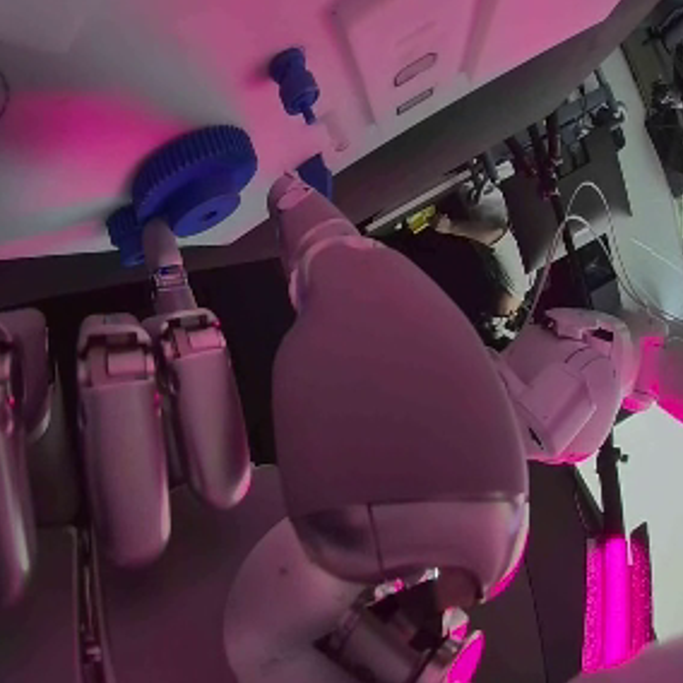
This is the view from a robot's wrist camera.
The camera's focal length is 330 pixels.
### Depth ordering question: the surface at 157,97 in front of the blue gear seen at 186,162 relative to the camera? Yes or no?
Yes.

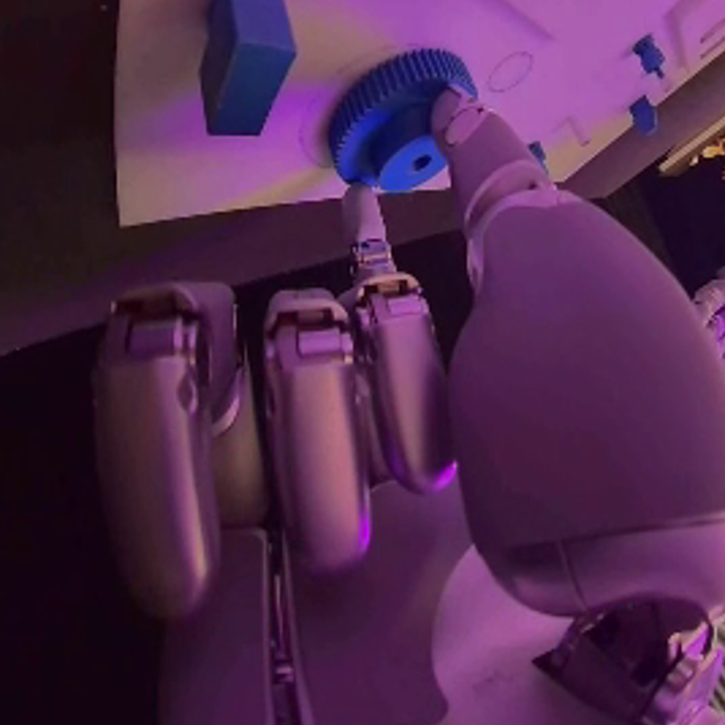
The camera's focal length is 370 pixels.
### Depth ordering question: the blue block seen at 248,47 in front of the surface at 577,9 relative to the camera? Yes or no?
Yes.

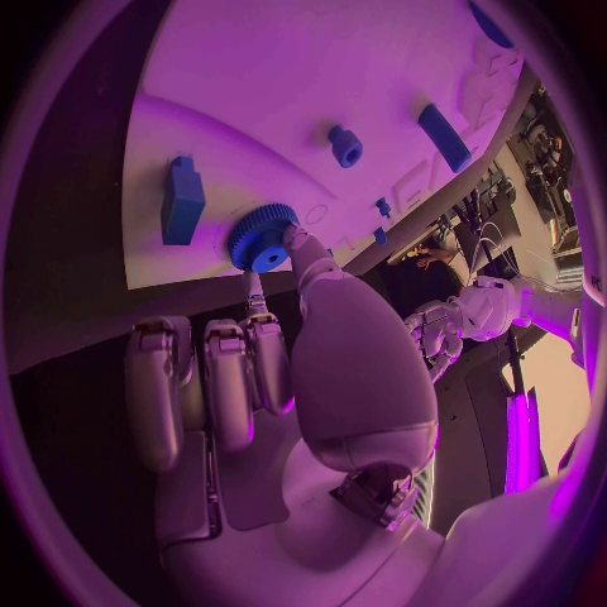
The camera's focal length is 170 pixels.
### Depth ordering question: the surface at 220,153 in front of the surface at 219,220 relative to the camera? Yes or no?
Yes.

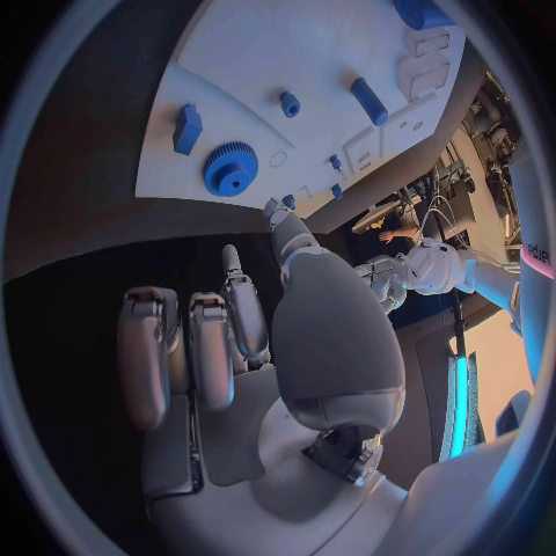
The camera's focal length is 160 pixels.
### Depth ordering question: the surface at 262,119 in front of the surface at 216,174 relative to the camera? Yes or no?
Yes.

